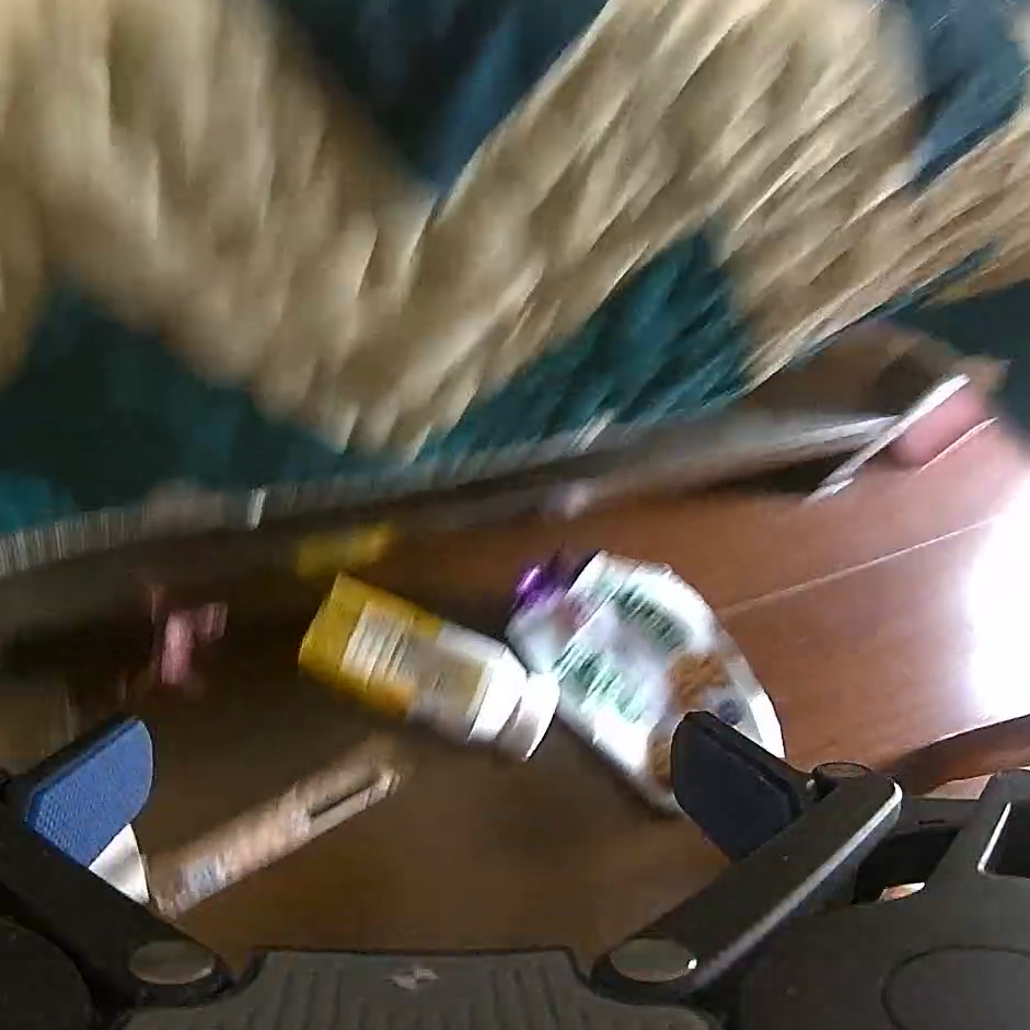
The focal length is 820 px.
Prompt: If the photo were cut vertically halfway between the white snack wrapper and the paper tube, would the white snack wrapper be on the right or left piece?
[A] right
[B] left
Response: [A] right

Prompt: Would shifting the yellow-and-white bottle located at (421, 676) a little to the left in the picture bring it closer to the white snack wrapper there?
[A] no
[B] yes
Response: [A] no

